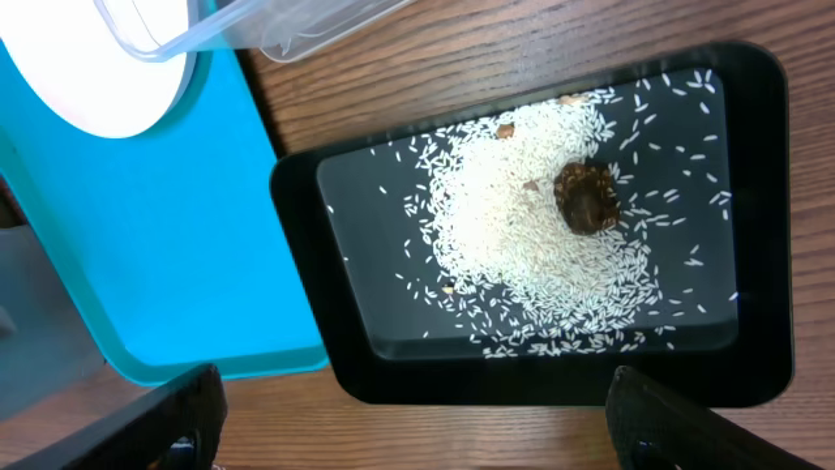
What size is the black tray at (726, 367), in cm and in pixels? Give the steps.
Physical size ≈ 27.2 cm
Opposite edges: (287, 232), (786, 223)
Apparent size = √((786 - 287)² + (232 - 223)²) = 499 px
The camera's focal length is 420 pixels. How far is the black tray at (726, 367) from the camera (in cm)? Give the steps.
Distance from the camera = focal length · physical size / apparent size = 420 · 27.2 / 499 = 22.9 cm
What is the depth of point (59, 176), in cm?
39.6
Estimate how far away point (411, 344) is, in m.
0.327
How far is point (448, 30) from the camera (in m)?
0.247
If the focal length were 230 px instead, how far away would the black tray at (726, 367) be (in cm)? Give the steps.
Distance from the camera = focal length · physical size / apparent size = 230 · 27.2 / 499 = 12.5 cm
